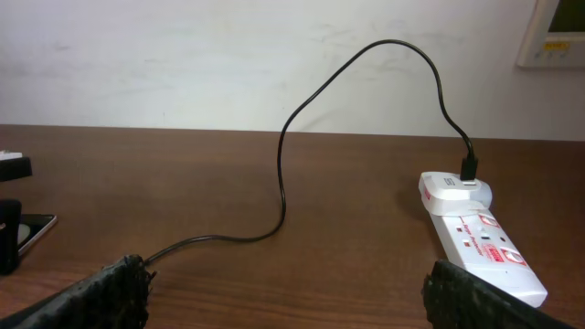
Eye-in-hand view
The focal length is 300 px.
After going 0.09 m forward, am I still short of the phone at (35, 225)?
yes
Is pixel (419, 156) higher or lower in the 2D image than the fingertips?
higher
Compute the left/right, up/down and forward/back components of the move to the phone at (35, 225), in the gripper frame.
left: 0.324 m / down: 0.154 m / forward: 0.231 m
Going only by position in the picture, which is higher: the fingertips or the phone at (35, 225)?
the phone at (35, 225)
